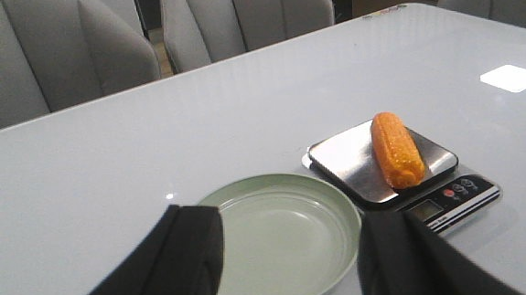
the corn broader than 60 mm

Nope.

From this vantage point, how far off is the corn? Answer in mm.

Approx. 479 mm.

